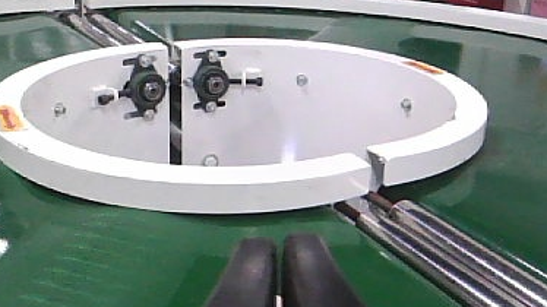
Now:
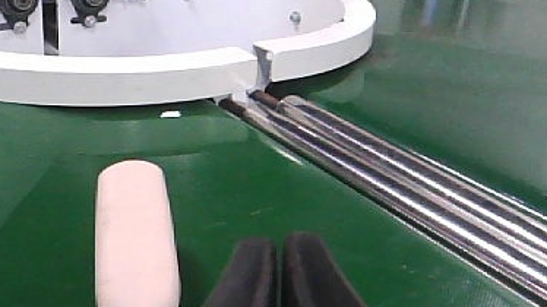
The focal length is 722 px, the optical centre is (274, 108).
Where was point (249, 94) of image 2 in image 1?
[363, 196]
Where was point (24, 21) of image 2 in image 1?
[152, 109]
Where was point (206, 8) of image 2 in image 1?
[319, 92]
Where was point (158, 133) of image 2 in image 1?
[279, 241]
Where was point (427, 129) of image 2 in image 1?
[542, 240]
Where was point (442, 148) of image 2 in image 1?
out of view
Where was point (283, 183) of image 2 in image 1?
[397, 301]
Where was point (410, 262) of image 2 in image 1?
out of view
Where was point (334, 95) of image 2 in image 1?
[445, 198]
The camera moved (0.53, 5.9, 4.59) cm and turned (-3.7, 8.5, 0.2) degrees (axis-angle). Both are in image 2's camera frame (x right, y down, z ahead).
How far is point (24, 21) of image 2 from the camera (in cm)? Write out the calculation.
Match in image 1: (152, 109)
Lens distortion: small
Corrected for the turn = (152, 109) rotated by (3.7, -8.5, -0.2) degrees = (38, 62)
Shift in y = 62 − 21 = 41 px
Pixels from centre = 62 − 108 = -46 px
Depth = (focal length × move down − pixels from centre × move ahead) ÷ shift = (722 × 5.9 − (-46) × 4.59) ÷ 41 = (4259.8 − (-211.14)) ÷ 41 = 4470.94 ÷ 41 = 109.0 cm
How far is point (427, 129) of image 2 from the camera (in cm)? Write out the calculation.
Match in image 1: (542, 240)
Lens distortion: small
Corrected for the turn = (542, 240) rotated by (3.7, -8.5, -0.2) degrees = (424, 187)
Shift in y = 187 − 129 = 58 px
Pixels from centre = 187 − 108 = 79 px
Depth = (focal length × move down − pixels from centre × move ahead) ÷ shift = (722 × 5.9 − 79 × 4.59) ÷ 58 = (4259.8 − 362.61) ÷ 58 = 3897.19 ÷ 58 = 67.2 cm
